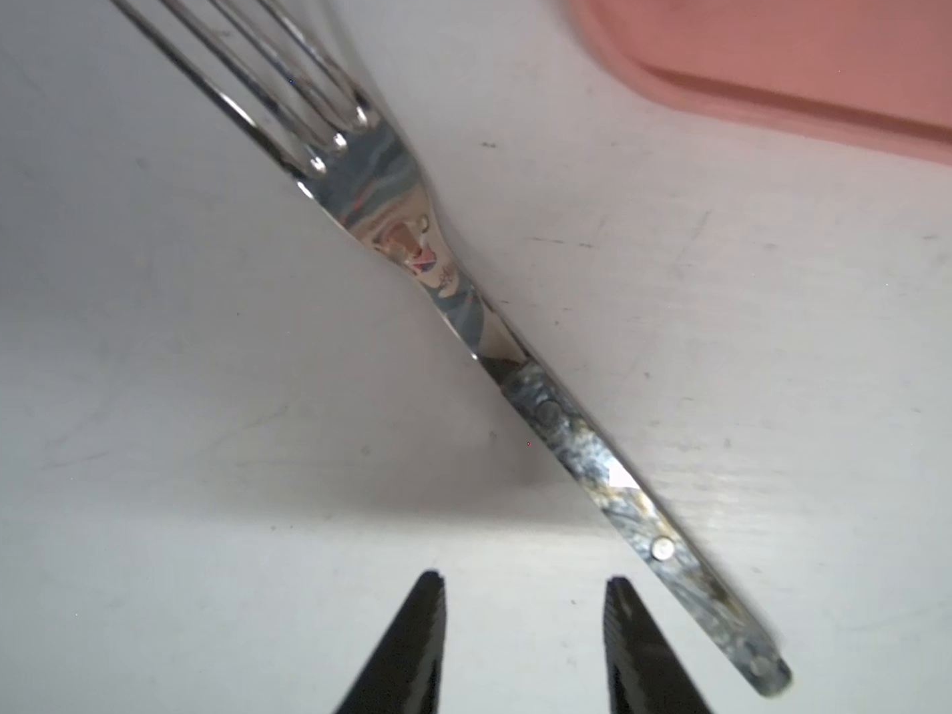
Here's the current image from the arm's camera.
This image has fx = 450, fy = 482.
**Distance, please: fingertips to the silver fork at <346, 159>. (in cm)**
10.0 centimeters

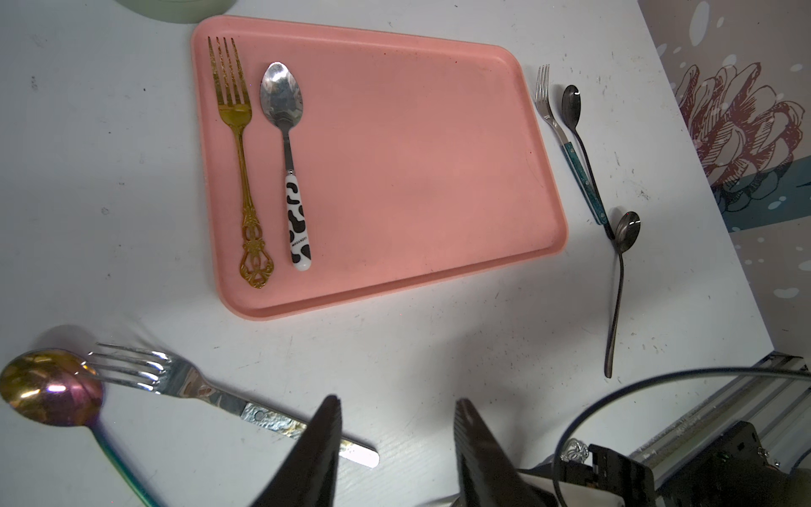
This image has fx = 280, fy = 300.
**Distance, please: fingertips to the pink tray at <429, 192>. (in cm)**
24.3 centimeters

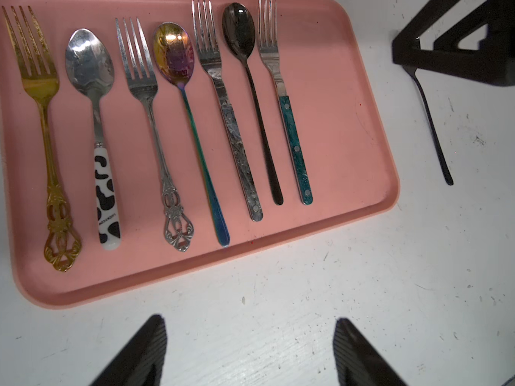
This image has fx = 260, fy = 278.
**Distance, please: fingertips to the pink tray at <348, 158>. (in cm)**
25.4 centimeters

